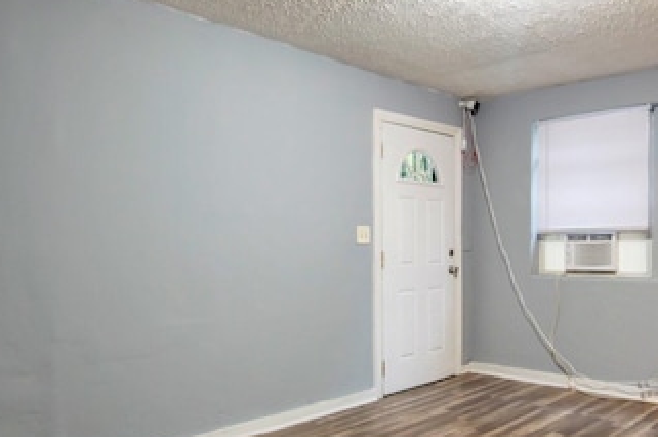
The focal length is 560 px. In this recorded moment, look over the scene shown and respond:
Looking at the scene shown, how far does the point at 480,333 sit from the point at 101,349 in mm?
3316

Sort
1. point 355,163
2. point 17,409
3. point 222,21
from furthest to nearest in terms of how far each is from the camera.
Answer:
point 355,163 → point 222,21 → point 17,409

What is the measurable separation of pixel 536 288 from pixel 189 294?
2924 mm

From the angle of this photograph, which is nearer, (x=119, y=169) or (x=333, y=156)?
(x=119, y=169)

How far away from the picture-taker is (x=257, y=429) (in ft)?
12.0

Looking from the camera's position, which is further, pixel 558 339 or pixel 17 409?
pixel 558 339

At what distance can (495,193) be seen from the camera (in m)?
5.05

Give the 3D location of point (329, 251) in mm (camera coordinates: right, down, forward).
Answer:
(25, 246, 4124)

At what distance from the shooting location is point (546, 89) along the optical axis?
473 centimetres

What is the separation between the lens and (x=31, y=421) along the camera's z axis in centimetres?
290

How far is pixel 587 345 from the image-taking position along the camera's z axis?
4301mm

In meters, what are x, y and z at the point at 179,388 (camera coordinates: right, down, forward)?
(-0.84, 0.99, 3.37)

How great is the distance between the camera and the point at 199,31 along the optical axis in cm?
355

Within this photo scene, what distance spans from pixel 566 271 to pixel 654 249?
756mm

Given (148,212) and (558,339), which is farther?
(558,339)

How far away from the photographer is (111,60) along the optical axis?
10.7 feet

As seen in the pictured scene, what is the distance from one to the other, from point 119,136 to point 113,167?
173 millimetres

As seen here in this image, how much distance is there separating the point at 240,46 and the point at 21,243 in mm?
1714

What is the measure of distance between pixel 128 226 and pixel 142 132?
53 centimetres

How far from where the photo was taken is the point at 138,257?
328 cm

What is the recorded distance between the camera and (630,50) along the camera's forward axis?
3.70 m

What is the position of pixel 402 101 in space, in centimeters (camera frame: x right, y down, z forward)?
(64, -97, 468)

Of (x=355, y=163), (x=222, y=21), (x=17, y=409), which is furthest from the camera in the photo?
(x=355, y=163)
